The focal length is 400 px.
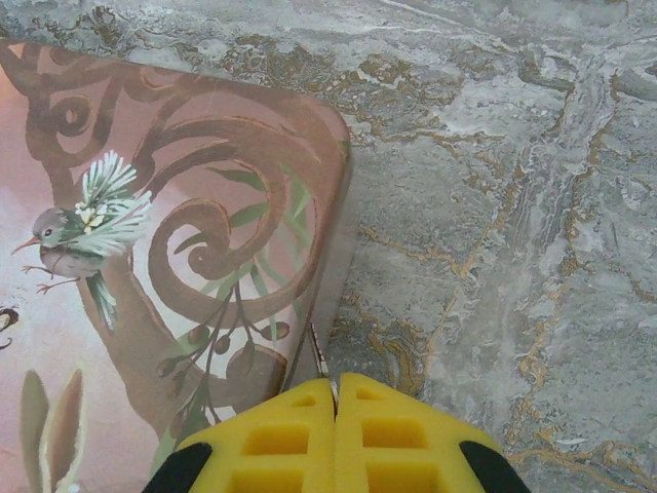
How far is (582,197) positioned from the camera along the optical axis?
170 millimetres

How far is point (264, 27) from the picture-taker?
211 mm

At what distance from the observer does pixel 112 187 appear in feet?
0.323

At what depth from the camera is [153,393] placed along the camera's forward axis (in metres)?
0.086

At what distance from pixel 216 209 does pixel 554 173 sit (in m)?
0.150

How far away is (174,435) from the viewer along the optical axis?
8.3cm

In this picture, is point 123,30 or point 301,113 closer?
point 301,113

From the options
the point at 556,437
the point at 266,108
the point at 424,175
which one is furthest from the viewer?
the point at 424,175

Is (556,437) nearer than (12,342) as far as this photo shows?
No

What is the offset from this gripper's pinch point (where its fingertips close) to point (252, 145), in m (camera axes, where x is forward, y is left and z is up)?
(0.008, 0.021, 0.061)

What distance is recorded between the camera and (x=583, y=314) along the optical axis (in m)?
0.160

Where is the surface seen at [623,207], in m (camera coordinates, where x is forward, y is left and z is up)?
(0.167, -0.124, 0.016)

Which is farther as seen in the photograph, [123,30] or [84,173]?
[123,30]

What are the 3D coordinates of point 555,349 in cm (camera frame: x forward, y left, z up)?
(15.8, -9.0, -4.1)

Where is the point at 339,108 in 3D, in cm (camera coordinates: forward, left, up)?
(19.5, -0.5, 6.7)

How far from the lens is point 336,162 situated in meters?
0.100

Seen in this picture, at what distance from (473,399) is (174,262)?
0.127 meters

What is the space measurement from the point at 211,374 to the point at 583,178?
6.71 inches

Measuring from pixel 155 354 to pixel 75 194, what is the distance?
0.150 feet

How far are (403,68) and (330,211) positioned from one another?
0.131m

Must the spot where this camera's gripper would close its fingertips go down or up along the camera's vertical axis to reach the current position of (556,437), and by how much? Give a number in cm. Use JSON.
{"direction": "down", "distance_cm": 3.7}

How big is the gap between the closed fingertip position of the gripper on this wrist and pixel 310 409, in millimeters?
19

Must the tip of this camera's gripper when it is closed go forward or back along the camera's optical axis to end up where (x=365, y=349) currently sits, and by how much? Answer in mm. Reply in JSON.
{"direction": "forward", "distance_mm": 74}

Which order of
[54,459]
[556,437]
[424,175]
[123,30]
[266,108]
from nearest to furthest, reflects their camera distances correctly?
[54,459] < [266,108] < [556,437] < [424,175] < [123,30]

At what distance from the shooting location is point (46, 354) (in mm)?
91

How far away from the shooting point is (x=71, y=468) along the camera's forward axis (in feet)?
0.277

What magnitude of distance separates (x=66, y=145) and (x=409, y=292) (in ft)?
0.428
